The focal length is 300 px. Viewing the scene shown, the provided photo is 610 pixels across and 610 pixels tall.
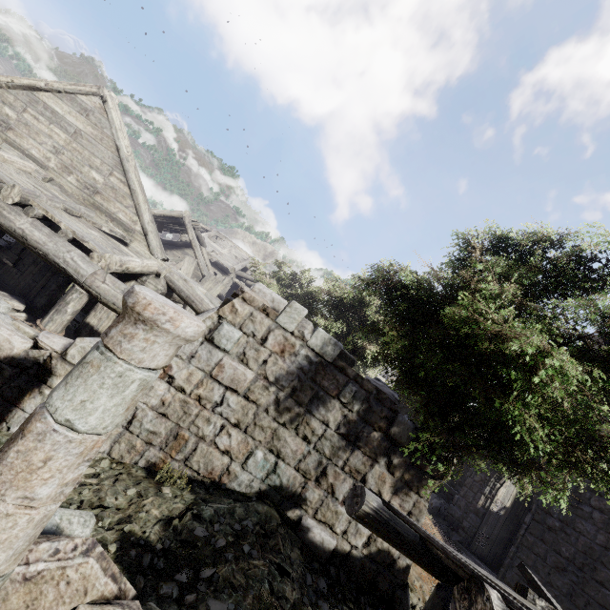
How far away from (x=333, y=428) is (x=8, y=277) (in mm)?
9272

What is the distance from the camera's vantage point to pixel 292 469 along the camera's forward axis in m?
4.80

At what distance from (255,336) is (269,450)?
1.77 m

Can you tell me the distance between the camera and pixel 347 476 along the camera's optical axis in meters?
4.97

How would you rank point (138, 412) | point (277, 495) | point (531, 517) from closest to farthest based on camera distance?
point (138, 412) → point (277, 495) → point (531, 517)

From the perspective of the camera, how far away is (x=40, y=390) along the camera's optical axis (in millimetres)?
4188

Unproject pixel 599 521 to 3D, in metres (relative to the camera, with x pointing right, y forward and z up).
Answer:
(8.35, 8.66, -6.15)

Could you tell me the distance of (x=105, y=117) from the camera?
354 inches

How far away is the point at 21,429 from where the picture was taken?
6.47ft

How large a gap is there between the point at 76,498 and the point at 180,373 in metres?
1.78

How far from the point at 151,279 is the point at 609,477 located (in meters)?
10.2

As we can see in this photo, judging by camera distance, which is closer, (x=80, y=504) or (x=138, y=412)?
(x=80, y=504)

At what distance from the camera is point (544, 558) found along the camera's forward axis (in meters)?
9.15

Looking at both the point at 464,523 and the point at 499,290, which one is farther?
the point at 464,523

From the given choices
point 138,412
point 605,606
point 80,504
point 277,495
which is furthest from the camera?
point 605,606

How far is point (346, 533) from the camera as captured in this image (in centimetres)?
489

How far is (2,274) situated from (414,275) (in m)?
10.5

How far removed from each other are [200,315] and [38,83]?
8.63 m

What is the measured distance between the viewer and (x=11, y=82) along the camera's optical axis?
342 inches

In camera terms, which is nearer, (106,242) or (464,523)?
(106,242)

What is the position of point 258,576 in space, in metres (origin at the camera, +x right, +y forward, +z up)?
(-0.53, 3.49, -3.10)

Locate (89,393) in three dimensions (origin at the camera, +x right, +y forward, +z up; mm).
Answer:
(-1400, 1979, -572)

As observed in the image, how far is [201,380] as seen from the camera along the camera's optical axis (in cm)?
464
